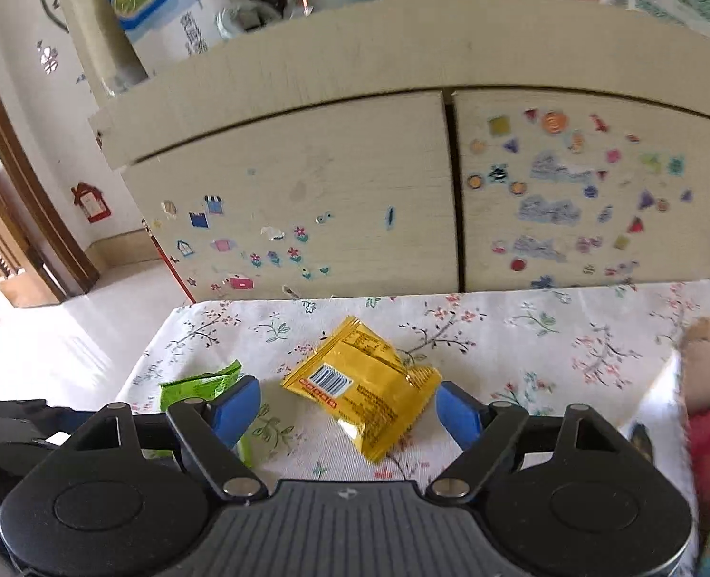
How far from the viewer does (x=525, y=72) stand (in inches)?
5.79

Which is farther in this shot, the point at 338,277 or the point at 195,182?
the point at 338,277

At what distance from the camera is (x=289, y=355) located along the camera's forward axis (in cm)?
25.2

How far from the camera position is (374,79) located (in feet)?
0.555

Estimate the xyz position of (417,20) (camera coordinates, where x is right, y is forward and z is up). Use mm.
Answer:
(33, 142, 138)

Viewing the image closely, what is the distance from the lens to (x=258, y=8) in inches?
6.88

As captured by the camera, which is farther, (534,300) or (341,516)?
(534,300)

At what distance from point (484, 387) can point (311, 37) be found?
8.74 inches

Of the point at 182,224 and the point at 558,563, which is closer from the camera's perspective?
the point at 558,563

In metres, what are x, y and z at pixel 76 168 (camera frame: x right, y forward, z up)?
(-0.874, 0.818, 0.393)

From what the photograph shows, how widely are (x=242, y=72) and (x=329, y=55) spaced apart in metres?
0.054

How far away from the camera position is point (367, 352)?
218 millimetres

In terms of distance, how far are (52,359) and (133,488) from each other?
120.6 cm

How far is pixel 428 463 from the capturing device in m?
0.168

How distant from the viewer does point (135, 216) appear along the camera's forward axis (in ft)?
3.035

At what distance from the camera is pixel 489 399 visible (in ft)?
0.616

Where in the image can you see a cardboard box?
[709, 357]

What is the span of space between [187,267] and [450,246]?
0.768ft
